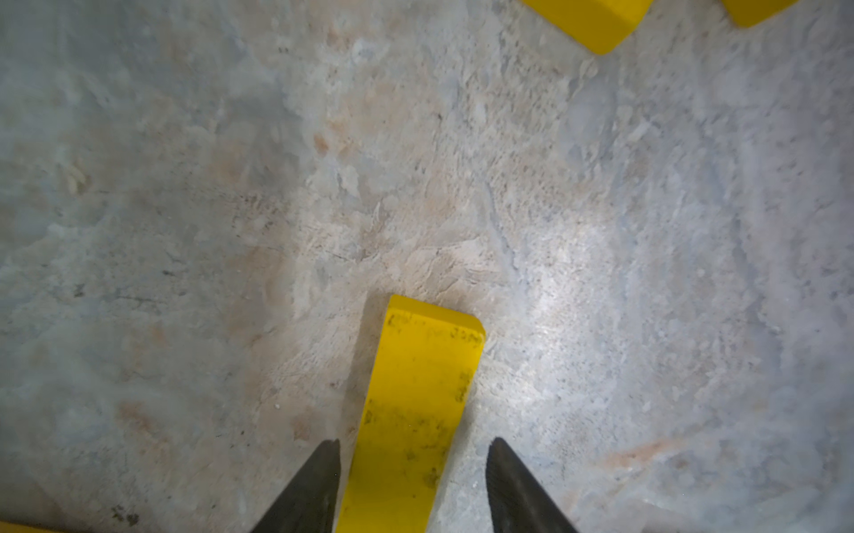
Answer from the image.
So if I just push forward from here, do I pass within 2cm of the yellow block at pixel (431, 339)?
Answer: No
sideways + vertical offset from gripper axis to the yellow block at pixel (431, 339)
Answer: Right by 0.5cm, up by 3.6cm
